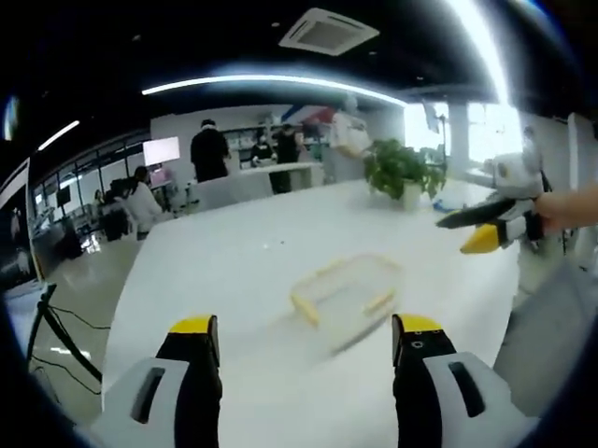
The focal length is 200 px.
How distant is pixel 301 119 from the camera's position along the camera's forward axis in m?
4.130

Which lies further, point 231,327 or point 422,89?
point 422,89

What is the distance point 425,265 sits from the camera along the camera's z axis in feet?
1.311

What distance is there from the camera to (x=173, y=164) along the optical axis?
10.492 feet

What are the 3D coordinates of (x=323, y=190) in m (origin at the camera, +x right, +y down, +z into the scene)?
(0.117, -0.217, 1.212)

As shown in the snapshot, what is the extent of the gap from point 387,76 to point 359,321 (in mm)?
4840

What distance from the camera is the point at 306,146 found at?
13.457 ft

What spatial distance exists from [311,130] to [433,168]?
388.9 centimetres

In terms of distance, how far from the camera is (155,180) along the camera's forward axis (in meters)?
1.935

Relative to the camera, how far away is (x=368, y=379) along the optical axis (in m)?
0.188

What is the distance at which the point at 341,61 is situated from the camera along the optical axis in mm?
2710

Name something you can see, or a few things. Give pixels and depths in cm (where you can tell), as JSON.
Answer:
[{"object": "potted plant", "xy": [403, 170], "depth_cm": 69.7}, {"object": "clear plastic food container", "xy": [345, 291]}, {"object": "white table", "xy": [234, 261], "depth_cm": 49.8}]

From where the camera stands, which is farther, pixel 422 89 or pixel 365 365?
pixel 422 89

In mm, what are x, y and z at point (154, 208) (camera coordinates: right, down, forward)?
(-1501, -175, 1573)

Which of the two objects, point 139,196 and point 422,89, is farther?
point 422,89

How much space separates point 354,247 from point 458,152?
15.267ft

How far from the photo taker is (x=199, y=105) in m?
3.277

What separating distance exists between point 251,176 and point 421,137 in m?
4.832
